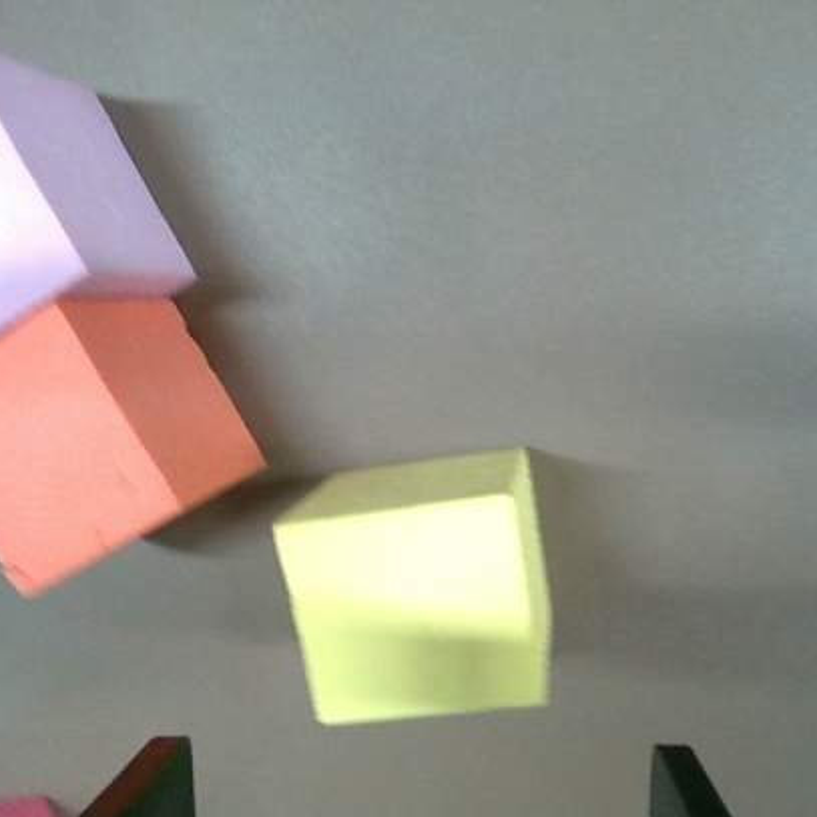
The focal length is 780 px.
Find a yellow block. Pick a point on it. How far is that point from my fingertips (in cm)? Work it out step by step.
Where the fingertips would meet: at (423, 784), depth ≈ 16.4 cm
Yellow block: at (420, 587), depth ≈ 20.3 cm
Forward = object depth - fingertip depth = 20.3 - 16.4 = 3.9 cm
Right of the fingertips ≈ -0.3 cm
Down from the fingertips ≈ -3.7 cm
Straight-line distance = √(forward² + right² + down²) = √(3.9² + (-0.3)² + (-3.7)²) = 5.4 cm
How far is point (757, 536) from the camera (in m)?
0.249
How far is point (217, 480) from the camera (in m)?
0.229
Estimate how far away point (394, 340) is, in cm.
24.7
